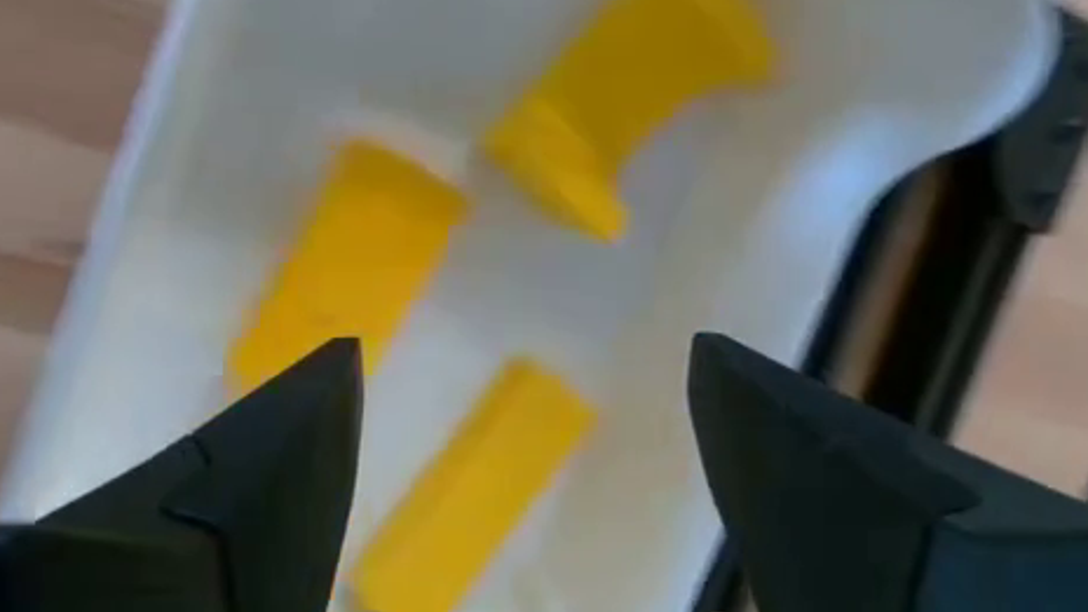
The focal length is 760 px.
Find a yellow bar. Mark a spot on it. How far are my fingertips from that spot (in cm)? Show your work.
Where the fingertips would meet: at (532, 366), depth ≈ 10.9 cm
Yellow bar: at (472, 495), depth ≈ 20.0 cm
Ahead = object depth - fingertip depth = 20.0 - 10.9 = 9.1 cm
Right of the fingertips ≈ -0.7 cm
Down from the fingertips ≈ 5.0 cm
Distance = sqrt(ahead^2 + right^2 + down^2) = sqrt(9.1^2 + (-0.7)^2 + 5.0^2) = 10.4 cm
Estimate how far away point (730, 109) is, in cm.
21.0
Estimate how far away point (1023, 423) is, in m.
0.28
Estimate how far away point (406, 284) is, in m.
0.18
